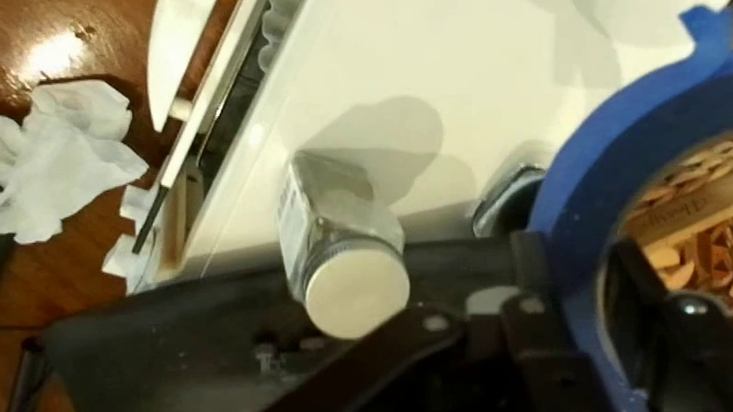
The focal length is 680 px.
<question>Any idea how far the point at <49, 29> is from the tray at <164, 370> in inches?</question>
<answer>Roughly 10.6 inches.</answer>
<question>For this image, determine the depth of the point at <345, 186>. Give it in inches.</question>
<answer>Roughly 12.7 inches.</answer>
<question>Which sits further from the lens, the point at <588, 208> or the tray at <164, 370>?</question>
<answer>The tray at <164, 370>.</answer>
